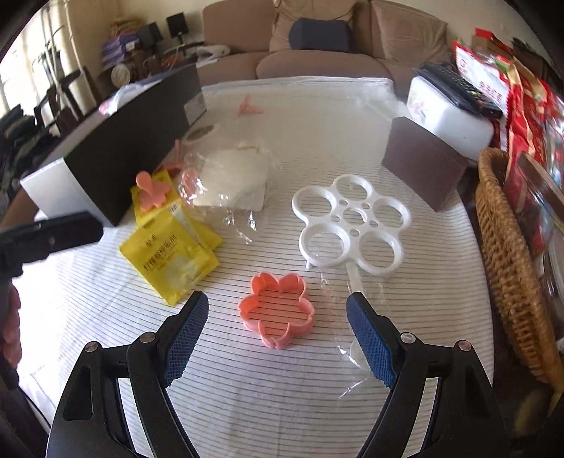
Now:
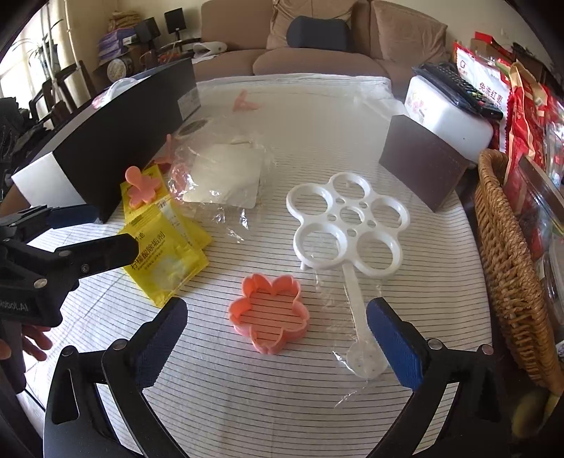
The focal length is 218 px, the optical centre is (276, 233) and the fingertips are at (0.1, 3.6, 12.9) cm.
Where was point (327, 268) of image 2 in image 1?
[331, 266]
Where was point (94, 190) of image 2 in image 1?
[105, 195]
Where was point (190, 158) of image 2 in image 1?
[199, 164]
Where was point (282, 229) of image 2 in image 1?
[289, 230]
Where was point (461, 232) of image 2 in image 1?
[462, 230]
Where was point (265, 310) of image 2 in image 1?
[272, 307]
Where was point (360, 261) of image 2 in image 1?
[362, 260]
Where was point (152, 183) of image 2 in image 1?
[162, 187]
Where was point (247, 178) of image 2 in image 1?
[254, 182]
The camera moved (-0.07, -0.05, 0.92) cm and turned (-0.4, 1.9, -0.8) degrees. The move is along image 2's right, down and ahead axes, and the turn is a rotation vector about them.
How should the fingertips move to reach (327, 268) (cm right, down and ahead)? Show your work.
In image 1: (331, 266)
Lens distortion: small
With the camera's turn undone = (331, 266) rotated by (0.4, -1.9, 0.8) degrees = (323, 265)
Disparity in x = 323 - 327 = -4 px, too small to triangulate
Depth by eye ≈ 15.5 cm
Right of the camera = (x - centre x) * depth / focal length = (327 - 276) * 15.5 / 218 = 3.6 cm
Down from the camera = (y - centre y) * depth / focal length = (268 - 233) * 15.5 / 218 = 2.5 cm
From the fingertips = (right, down, depth) - fingertips = (3.6, 2.5, 15.5) - (0.1, 3.6, 12.9) = (3.5, -1.1, 2.6) cm
Between the fingers? no
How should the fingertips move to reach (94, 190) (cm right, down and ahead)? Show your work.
In image 1: (105, 195)
Lens distortion: too large to triangulate
Depth by eye ≈ 18.2 cm
Right of the camera ≈ -21.0 cm
Down from the camera ≈ -5.0 cm
From the fingertips = (right, down, depth) - fingertips = (-21.0, -5.0, 18.2) - (0.1, 3.6, 12.9) = (-21.1, -8.6, 5.3) cm
Between the fingers? no
